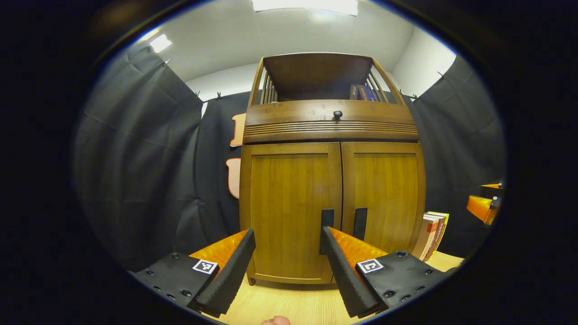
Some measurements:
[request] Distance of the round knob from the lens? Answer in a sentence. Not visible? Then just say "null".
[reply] It's about 363 millimeters away.
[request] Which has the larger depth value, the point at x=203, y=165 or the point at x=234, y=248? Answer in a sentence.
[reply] I'd go with the point at x=203, y=165.
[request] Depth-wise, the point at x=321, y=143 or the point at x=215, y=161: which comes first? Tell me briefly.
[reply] Should be the point at x=321, y=143.
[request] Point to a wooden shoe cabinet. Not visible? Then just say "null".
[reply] x=332, y=180
